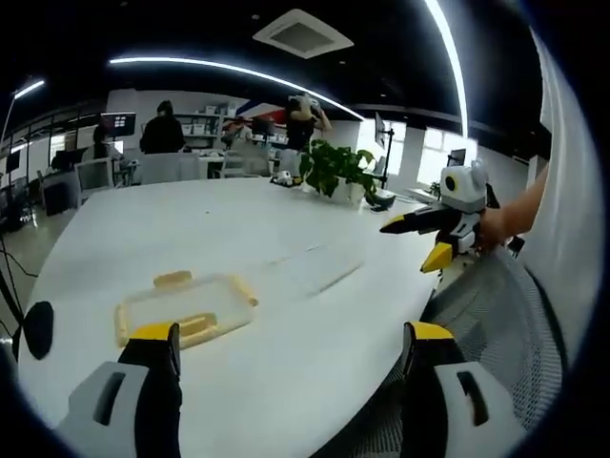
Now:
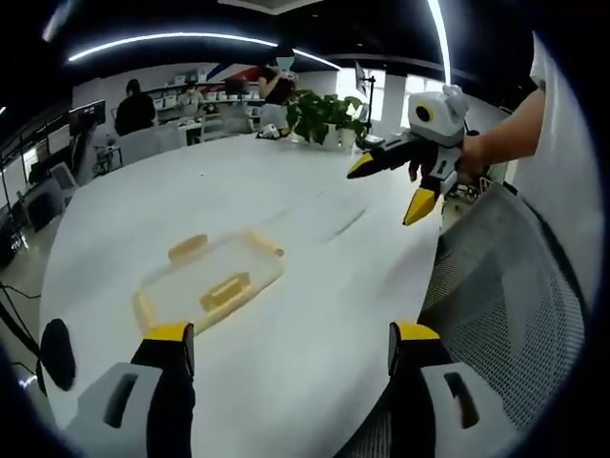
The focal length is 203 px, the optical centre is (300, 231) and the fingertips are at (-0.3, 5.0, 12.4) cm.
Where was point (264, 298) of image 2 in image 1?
[229, 339]
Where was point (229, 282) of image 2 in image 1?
[194, 319]
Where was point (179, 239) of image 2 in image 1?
[165, 271]
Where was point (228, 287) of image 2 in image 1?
[192, 323]
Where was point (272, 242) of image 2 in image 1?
[249, 291]
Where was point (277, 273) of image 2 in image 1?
[246, 321]
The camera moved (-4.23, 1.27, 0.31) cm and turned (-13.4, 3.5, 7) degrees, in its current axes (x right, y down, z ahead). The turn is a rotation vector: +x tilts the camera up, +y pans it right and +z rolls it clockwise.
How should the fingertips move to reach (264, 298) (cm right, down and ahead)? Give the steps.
Match in image 1: (229, 339)
Lens distortion: too large to triangulate
Depth by eye ≈ 21.4 cm
Right of the camera ≈ -4.1 cm
Down from the camera ≈ 7.4 cm
Offset = (right, down, depth) − fingertips = (-4.1, 7.4, 21.4) − (-0.3, 5.0, 12.4) = (-3.8, 2.4, 9.0) cm
Would the fingertips close on that exact spot? no
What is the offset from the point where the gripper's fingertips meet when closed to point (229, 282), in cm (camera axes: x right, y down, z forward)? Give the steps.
Match in image 1: (194, 319)
Lens distortion: too large to triangulate
Depth by eye ≈ 18.5 cm
Right of the camera ≈ -7.0 cm
Down from the camera ≈ 5.0 cm
Offset = (right, down, depth) − fingertips = (-7.0, 5.0, 18.5) − (-0.3, 5.0, 12.4) = (-6.7, 0.0, 6.1) cm
Would the fingertips close on that exact spot? no
